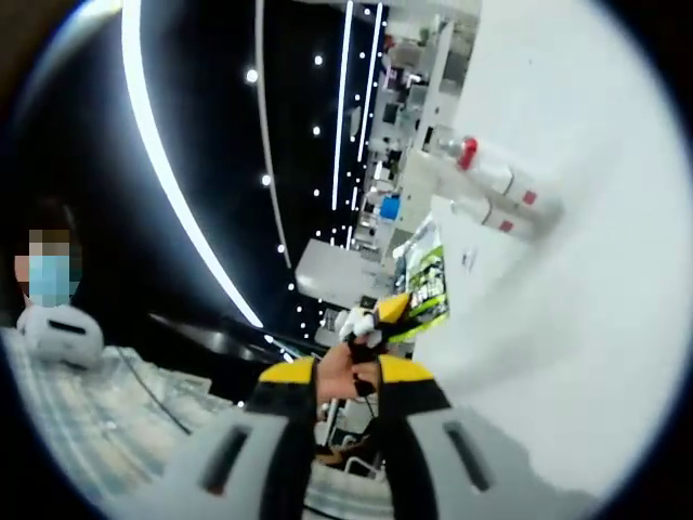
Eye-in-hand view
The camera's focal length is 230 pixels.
Please report the distance between the lens and the surface at 313,310. Answer in m.
Answer:
5.92m
How far is the surface at 375,172 from me, looking through this camera, in m?
Answer:
5.64m
In terms of distance from the camera, does the surface at 471,308 exceed the surface at 403,377? Yes or no?
Answer:
yes
Need to know if the surface at 220,238 is further from the camera than the surface at 199,140. Yes or no?
Answer:
yes
Please tell me the depth of the surface at 313,330 as seen from the camera. Answer in m.
Answer:
6.12m
